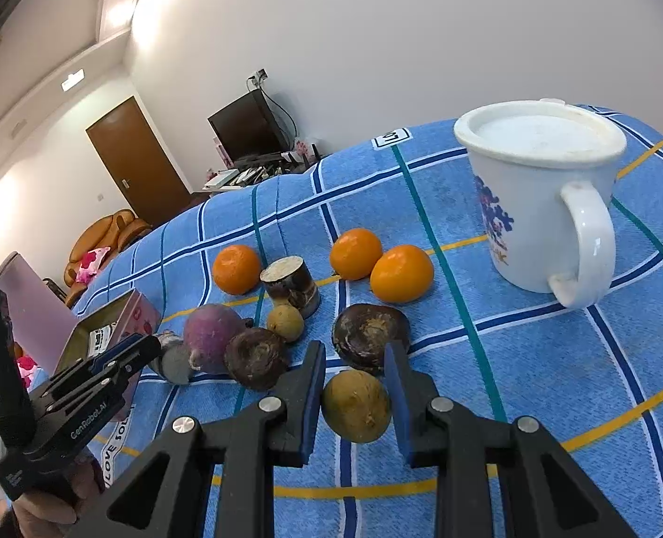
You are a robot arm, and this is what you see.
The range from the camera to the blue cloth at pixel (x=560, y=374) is 10 cm.
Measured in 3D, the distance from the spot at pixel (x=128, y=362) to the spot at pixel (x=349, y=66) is 137 cm.
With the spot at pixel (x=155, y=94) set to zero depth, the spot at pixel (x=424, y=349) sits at -249 cm.
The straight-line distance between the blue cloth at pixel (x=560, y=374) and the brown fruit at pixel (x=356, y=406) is 11 cm.
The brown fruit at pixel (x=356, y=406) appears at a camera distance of 9 cm.
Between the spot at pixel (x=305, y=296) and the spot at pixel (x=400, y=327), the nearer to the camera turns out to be the spot at pixel (x=400, y=327).
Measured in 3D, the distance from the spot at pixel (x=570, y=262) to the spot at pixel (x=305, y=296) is 17 cm.
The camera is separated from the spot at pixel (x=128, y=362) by 15 cm.
